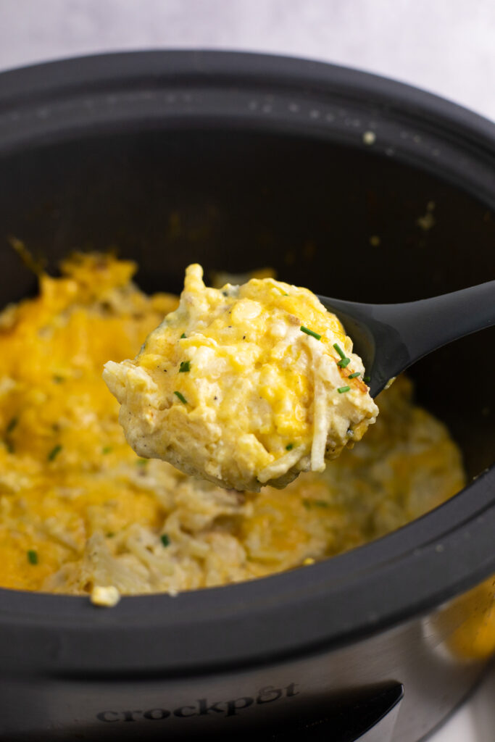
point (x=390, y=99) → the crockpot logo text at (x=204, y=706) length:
31.3 cm.
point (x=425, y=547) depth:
43.0 cm.
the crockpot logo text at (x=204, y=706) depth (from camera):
44.0 cm.
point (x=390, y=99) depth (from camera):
60.1 cm.
